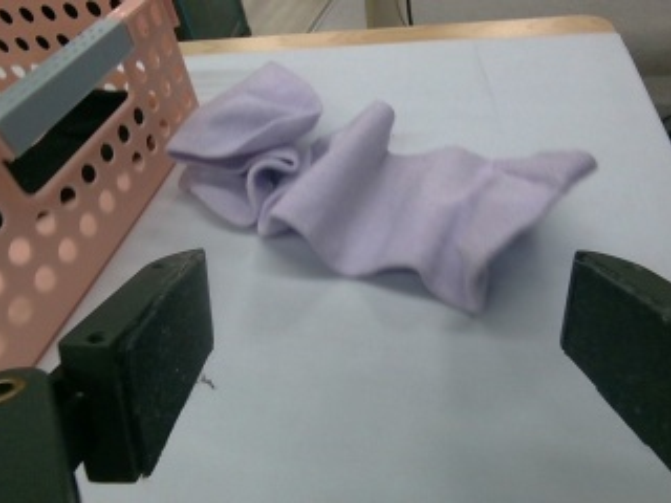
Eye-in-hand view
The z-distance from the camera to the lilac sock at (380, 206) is 0.21 m.
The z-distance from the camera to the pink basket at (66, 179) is 0.18 m.
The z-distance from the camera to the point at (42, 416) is 0.06 m.
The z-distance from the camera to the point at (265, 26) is 2.15 m.
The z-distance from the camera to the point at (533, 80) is 0.26 m.
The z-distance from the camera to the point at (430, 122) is 0.25 m.
